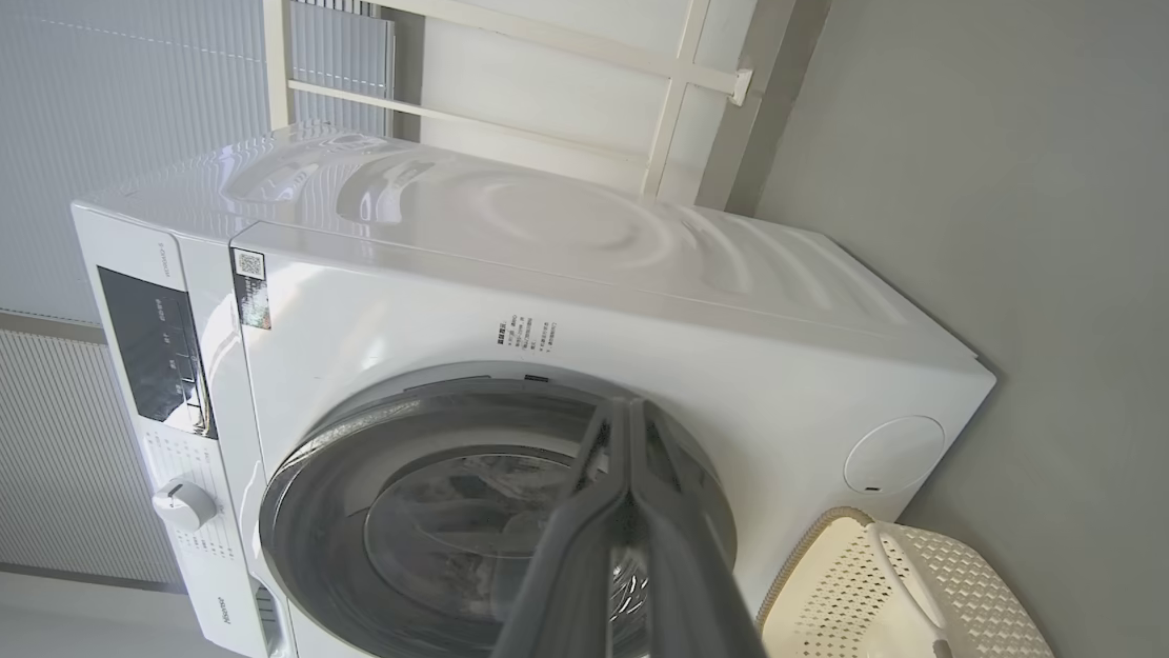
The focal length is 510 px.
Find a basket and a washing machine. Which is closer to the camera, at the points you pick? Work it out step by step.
Basket: pixel (895, 626), depth ≈ 56.2 cm
Washing machine: pixel (386, 302), depth ≈ 39.0 cm
Depths: 39.0 < 56.2
Closer: washing machine
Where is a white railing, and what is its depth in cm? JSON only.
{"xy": [428, 2], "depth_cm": 94.6}
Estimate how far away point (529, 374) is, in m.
0.411
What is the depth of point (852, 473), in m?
0.504
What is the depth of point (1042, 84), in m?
0.473
